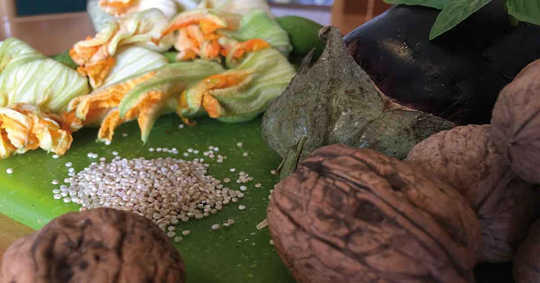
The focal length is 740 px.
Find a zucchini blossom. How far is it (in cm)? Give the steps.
Pixel: (117, 37)
Edges: (77, 69), (165, 16)
Size in the image = sqrt((165 - 77)^2 + (69 - 16)^2) = 103 px
True size: about 5.8 cm
Distance from the camera = focal length * true size / size in the image = 740 * 5.8 / 103 = 41.7 cm
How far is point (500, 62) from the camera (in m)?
0.311
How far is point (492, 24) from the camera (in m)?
0.312
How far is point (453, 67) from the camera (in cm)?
30.9
